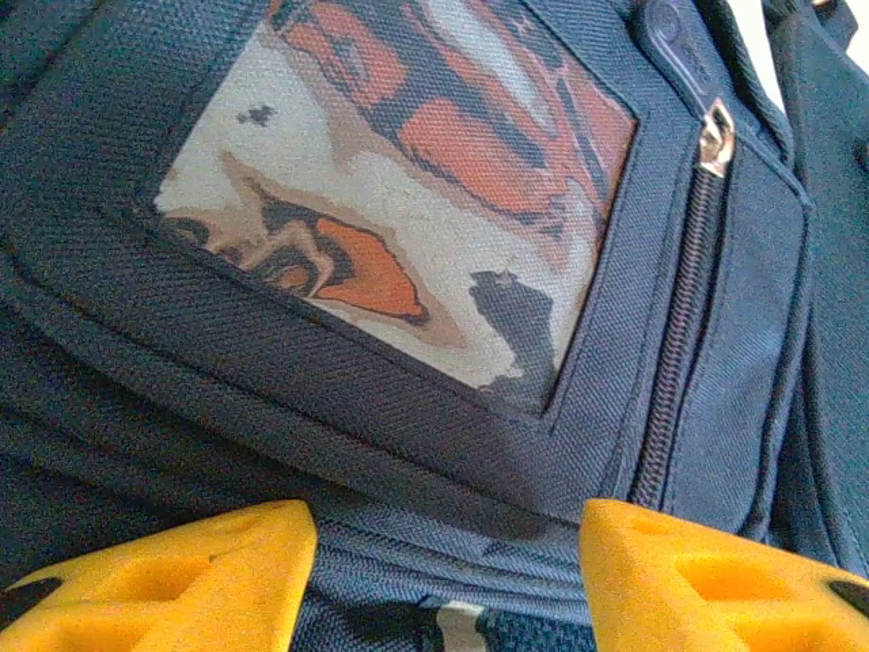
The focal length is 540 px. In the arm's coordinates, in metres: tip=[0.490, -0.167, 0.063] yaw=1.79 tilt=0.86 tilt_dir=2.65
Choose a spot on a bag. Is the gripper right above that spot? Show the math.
Bag: pixel (450, 447)
Where the gripper would land: (428, 521)
Offset right in the picture ≈ 0.004 m
Offset up in the picture ≈ 0.013 m
Picture right, in the arm's axes = (cos(yaw), sin(yaw)) = (cos(1.79), sin(1.79)) = (-0.217, 0.976)
Picture up, in the arm's axes = (-sin(yaw), cos(yaw)) = (-0.976, -0.217)
Move = offset right × picture right + offset up × picture up = 0.004 × (-0.217, 0.976) + 0.013 × (-0.976, -0.217) = (-0.014, 0.001) m
Target = tip + move = (0.490, -0.167) + (-0.014, 0.001) = (0.476, -0.166) m
Distance to move = √((-0.014)² + 0.001²) = 0.014 m
Lined up (within 0.02 m)? 0.014 < 0.02, so yes
